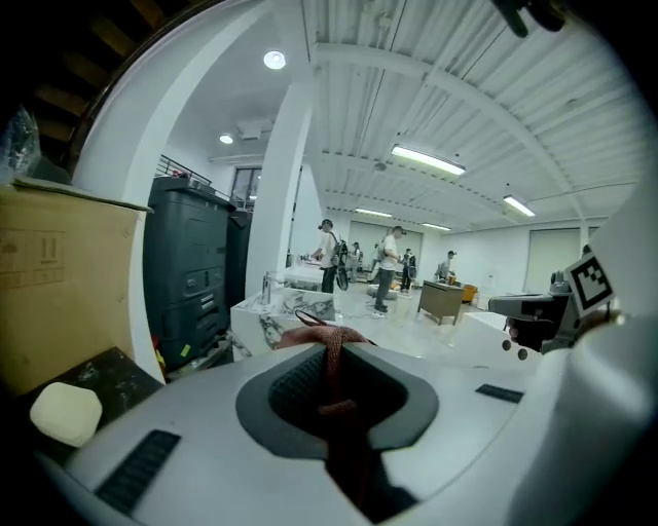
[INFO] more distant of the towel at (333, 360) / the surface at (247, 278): The surface at (247, 278)
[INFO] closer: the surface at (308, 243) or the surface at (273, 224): The surface at (273, 224)
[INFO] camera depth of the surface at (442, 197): 3.3 meters
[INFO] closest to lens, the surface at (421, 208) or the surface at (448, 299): The surface at (448, 299)
